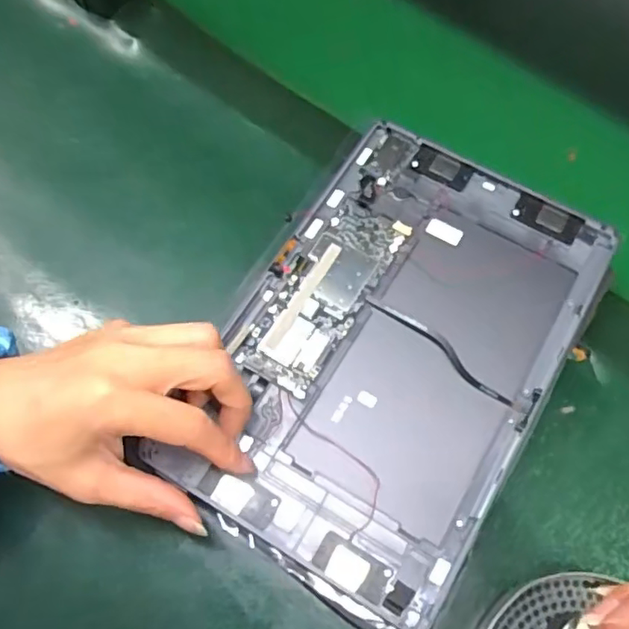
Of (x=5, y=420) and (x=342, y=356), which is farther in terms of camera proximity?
(x=342, y=356)

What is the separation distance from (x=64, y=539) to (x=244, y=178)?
245 millimetres

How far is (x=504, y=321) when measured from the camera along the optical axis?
0.33 m

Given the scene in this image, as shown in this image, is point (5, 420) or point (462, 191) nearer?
point (5, 420)

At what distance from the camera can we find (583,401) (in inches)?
13.30

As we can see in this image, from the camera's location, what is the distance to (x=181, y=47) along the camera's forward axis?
17.34 inches

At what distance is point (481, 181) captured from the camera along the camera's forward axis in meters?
0.37

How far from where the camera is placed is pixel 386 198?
1.196 ft

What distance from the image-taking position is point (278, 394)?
31.2 centimetres

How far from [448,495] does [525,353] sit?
0.09m

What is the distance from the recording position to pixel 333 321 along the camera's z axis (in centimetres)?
32.9

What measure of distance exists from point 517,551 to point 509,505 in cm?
2.4

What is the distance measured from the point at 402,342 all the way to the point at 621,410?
0.447 feet

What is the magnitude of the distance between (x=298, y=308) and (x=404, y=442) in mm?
95

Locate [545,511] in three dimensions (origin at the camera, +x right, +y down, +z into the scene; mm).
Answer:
(127, 108, 314)

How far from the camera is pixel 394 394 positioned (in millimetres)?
314

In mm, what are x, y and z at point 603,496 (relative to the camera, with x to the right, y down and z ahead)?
(160, 101, 317)

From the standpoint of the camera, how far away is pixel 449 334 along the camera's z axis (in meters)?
0.32

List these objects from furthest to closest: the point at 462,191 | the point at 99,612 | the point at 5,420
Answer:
the point at 462,191, the point at 99,612, the point at 5,420

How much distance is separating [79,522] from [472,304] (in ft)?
0.81

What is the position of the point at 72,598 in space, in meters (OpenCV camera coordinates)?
(-0.125, 0.147, 0.293)

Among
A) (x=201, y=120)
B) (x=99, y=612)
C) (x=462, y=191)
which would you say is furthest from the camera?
(x=201, y=120)

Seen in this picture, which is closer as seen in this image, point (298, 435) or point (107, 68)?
point (298, 435)
